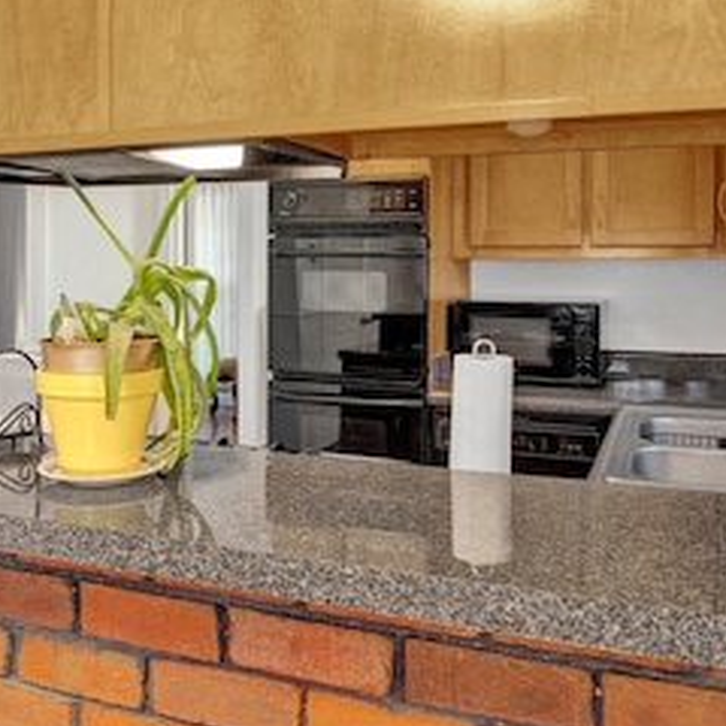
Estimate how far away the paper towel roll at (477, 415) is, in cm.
240.2
